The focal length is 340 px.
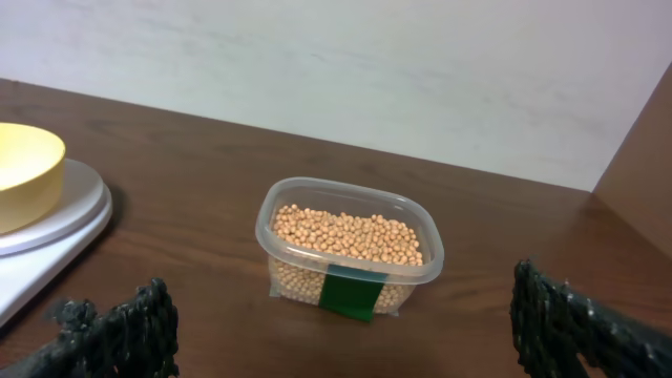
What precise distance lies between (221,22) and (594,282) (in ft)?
2.077

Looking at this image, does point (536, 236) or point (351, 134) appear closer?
point (536, 236)

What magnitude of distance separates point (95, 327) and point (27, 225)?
269 millimetres

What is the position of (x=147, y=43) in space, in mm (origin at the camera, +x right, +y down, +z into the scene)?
(-299, -232, 545)

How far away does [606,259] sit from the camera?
0.463 m

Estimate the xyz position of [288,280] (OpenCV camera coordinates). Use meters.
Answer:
(-0.037, 0.077, 0.281)

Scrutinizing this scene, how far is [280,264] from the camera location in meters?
0.267

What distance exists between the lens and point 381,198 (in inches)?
13.75

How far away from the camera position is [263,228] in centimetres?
26.4

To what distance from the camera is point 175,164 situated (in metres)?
0.458

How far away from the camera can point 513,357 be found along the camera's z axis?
0.973 ft

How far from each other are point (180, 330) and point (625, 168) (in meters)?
0.743

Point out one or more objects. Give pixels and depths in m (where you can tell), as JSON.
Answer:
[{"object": "green label", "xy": [351, 294], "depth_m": 0.276}, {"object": "clear plastic tub", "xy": [349, 190]}]

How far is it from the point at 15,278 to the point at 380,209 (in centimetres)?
30.1

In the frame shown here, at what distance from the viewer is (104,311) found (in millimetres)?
259

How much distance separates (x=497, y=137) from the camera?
2.047ft

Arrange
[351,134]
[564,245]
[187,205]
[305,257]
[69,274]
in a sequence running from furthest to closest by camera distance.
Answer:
[351,134] > [564,245] > [187,205] > [69,274] > [305,257]

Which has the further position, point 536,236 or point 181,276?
point 536,236
